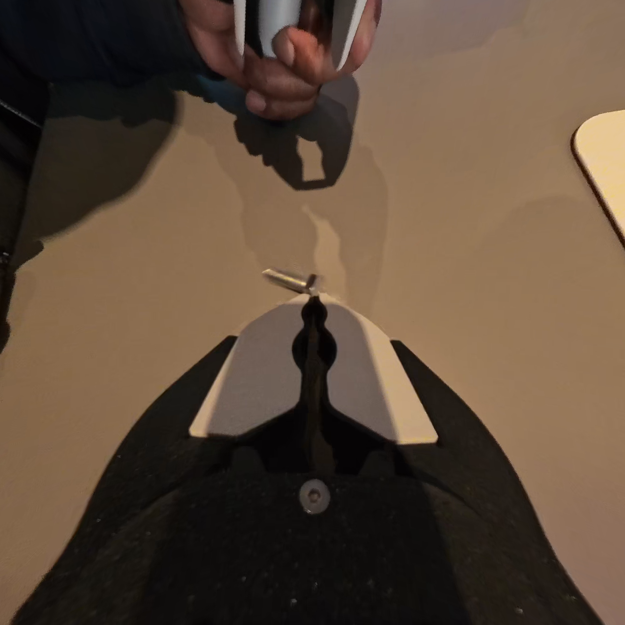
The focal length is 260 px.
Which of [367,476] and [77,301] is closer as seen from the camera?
[367,476]

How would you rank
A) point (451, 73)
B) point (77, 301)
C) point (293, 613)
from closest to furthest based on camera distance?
point (293, 613), point (77, 301), point (451, 73)

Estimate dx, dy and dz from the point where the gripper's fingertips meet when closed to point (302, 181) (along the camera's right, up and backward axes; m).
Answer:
(-0.008, 0.089, -0.049)

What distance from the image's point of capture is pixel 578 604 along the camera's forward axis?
42 mm

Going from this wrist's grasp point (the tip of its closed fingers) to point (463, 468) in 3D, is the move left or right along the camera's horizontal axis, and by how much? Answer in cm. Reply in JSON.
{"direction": "right", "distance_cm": 3.3}

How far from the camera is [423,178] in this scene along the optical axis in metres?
0.18

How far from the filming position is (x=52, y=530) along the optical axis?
13.8cm

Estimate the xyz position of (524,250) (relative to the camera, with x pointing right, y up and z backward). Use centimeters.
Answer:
(13.2, 3.9, -16.3)

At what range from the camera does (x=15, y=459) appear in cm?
15.0

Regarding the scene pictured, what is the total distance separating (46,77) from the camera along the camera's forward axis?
0.23 metres

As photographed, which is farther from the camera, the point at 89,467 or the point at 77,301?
the point at 77,301

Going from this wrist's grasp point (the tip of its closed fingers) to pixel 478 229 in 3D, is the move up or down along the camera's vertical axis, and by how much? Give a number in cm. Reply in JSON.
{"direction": "up", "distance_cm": 4.5}

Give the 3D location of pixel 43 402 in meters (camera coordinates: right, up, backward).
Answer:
(-0.163, -0.055, -0.159)

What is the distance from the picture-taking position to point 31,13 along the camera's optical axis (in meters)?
0.19

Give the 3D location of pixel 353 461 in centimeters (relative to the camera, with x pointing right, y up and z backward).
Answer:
(2.1, -7.7, -13.6)

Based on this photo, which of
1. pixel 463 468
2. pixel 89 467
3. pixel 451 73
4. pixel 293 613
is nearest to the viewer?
pixel 293 613

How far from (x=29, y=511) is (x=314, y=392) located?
166mm

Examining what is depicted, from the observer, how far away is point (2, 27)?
0.19m

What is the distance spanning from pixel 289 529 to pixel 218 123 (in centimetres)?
27.1

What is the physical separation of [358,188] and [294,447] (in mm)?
173

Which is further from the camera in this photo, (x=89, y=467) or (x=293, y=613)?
(x=89, y=467)

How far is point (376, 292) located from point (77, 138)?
0.28 m

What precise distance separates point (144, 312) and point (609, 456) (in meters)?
0.27

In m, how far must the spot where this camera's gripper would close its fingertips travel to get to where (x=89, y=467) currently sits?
0.16

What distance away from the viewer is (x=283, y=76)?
161 mm

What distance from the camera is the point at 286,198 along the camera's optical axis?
7.49 inches

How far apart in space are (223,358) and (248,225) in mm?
127
